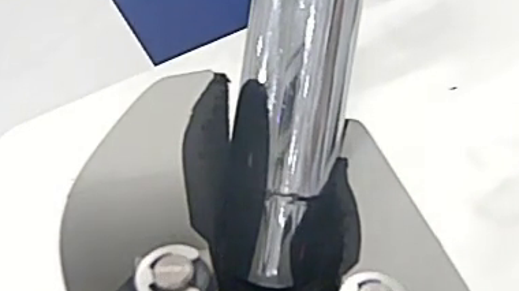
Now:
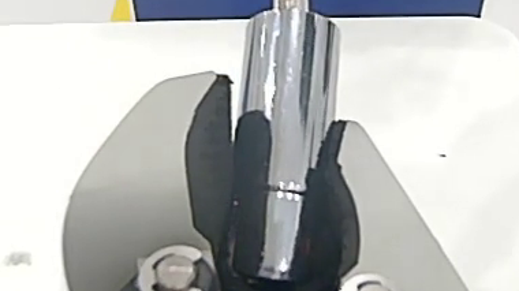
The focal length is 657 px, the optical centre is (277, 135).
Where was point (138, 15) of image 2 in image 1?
[154, 61]
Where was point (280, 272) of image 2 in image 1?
moved
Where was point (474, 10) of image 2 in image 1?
out of view
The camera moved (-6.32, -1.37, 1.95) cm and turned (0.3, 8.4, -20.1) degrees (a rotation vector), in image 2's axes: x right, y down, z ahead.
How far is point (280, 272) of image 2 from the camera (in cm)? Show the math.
Same point in image 1: it moved, so can't triangulate
Depth ≈ 10.5 cm
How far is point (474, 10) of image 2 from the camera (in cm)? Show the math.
Same point in image 1: out of view, so can't triangulate
Depth ≈ 74.0 cm
